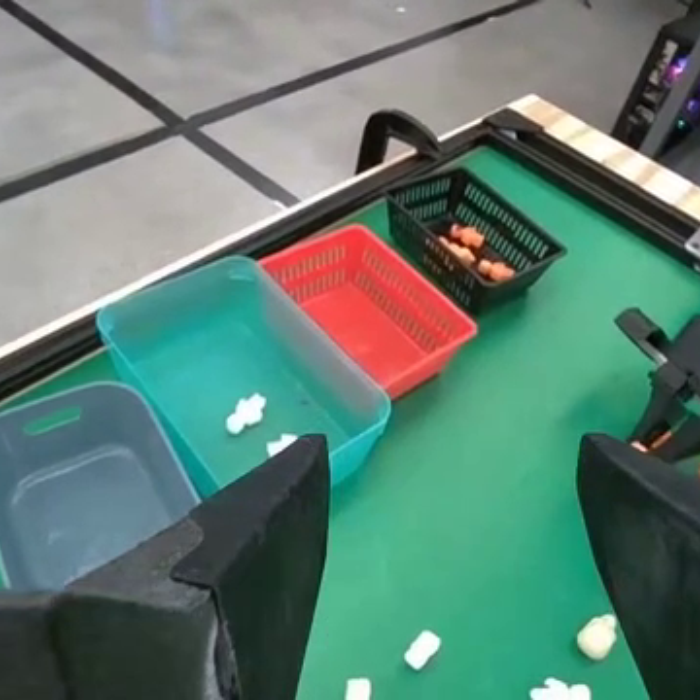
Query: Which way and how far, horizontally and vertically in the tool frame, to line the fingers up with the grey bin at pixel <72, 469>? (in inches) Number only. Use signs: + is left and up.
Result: 8.9, -6.2
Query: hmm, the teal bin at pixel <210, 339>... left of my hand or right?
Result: left
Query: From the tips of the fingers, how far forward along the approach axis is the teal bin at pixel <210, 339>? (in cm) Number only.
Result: 38.4
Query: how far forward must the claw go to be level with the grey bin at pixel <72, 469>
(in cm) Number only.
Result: 26.7
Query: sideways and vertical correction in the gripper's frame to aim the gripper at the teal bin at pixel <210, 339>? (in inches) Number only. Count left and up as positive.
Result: 6.3, -4.1
